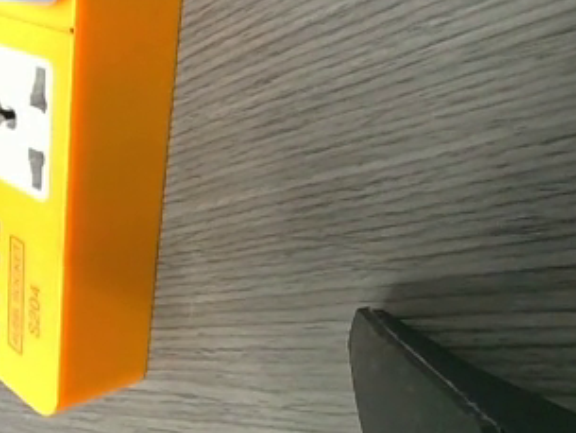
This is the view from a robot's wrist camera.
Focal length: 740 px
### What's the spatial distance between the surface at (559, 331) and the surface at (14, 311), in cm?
13.3

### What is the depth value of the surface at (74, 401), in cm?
18.9

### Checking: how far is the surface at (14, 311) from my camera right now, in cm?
19.0

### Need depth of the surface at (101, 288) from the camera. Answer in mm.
182

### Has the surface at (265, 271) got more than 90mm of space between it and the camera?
yes

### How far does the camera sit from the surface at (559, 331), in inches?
5.2

